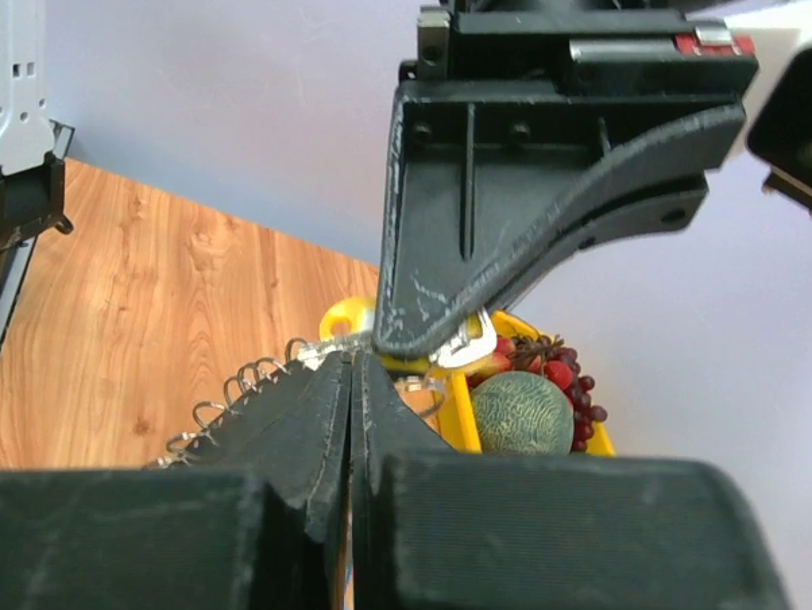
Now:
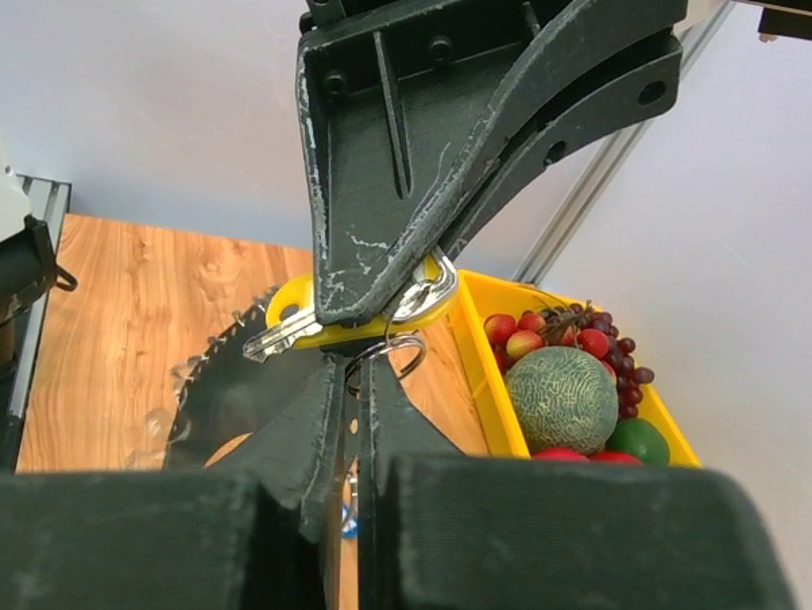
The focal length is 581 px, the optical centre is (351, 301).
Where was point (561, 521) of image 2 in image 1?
on the gripper
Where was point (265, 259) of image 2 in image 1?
[255, 240]
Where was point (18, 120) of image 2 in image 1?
[34, 54]
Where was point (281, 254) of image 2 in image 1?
[271, 238]
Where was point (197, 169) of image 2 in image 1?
[204, 138]
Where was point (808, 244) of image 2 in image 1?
[767, 317]
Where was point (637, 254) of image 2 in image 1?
[608, 299]
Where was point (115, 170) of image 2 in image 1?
[122, 124]
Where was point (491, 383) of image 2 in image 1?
[457, 397]
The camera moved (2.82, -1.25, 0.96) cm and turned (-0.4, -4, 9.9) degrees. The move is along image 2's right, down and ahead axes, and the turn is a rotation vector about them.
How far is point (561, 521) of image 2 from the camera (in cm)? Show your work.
Match in image 1: it moves with the camera, so can't triangulate
Depth by eye ≈ 3.2 cm
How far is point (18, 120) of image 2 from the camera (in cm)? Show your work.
Match in image 1: (34, 54)
Lens distortion: small
Corrected for the turn = (34, 54) rotated by (0.4, 4, -9.9) degrees = (48, 111)
Shift in x = 48 - 18 = 30 px
Pixels from centre = 48 - 351 = -303 px
Depth = (focal length × move right - pixels from centre × move ahead) / shift = (581 × 2.82 - (-303) × 0.96) / 30 = (1638.42 - (-290.88)) / 30 = 1929.3 / 30 = 64.3 cm
